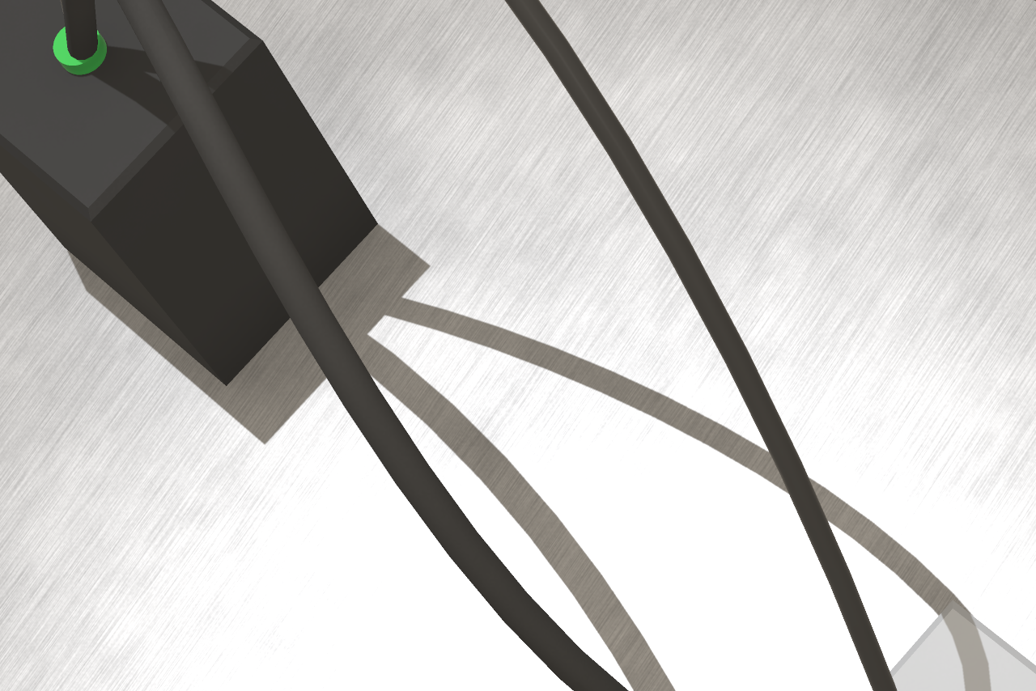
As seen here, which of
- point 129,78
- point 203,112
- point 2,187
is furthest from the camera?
point 2,187

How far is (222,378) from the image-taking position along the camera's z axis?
874 mm

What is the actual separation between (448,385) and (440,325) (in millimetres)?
18

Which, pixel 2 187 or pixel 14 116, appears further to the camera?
pixel 2 187

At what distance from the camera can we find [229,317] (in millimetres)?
857

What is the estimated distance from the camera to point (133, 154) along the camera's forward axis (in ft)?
2.563

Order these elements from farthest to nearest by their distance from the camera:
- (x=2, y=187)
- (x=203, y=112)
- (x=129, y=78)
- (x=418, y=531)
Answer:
(x=2, y=187) > (x=418, y=531) > (x=129, y=78) > (x=203, y=112)

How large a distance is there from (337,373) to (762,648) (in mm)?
243

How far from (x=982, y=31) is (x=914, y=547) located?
0.493ft

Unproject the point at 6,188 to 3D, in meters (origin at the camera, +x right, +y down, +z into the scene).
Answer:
(-0.149, -0.046, 0.921)

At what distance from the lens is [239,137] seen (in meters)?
0.807

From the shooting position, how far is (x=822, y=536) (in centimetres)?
68.5

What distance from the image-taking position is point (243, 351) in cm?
87.4

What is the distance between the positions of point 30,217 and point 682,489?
21.4cm

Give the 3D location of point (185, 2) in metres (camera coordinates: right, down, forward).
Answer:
(-0.083, -0.086, 0.795)

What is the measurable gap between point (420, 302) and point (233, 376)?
0.056m

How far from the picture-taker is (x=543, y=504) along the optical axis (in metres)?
0.847

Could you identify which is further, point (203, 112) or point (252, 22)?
point (252, 22)

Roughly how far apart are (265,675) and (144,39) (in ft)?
0.921

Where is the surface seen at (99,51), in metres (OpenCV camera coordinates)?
(-0.104, -0.073, 0.791)

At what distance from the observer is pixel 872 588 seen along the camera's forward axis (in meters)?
0.817

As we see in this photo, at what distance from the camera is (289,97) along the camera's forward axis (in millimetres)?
813

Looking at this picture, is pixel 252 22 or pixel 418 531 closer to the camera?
pixel 418 531
